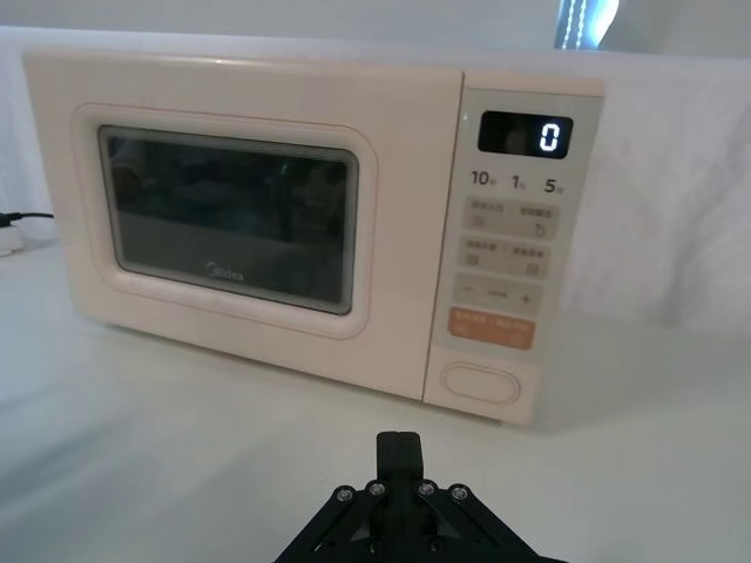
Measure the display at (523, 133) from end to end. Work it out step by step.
True size ≈ 5.1 cm
Opposite edges: (480, 129), (569, 138)
Size in pixels = √((569 - 480)² + (138 - 129)²) = 89 px
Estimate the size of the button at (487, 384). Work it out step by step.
True size ≈ 5.7 cm
Opposite edges: (441, 375), (519, 391)
Size in pixels = √((519 - 441)² + (391 - 375)²) = 80 px
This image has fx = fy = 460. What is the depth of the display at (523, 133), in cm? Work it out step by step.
Distance from the camera = focal length × true size / size in pixels = 460 × 5.1 / 89 = 26.4 cm
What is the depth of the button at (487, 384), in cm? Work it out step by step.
Distance from the camera = focal length × true size / size in pixels = 460 × 5.7 / 80 = 32.8 cm
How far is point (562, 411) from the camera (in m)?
0.385
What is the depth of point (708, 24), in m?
0.555
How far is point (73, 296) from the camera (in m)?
0.430
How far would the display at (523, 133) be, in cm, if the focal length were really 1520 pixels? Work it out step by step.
Distance from the camera = focal length × true size / size in pixels = 1520 × 5.1 / 89 = 87.1 cm
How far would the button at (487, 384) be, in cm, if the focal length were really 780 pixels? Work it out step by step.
Distance from the camera = focal length × true size / size in pixels = 780 × 5.7 / 80 = 55.6 cm
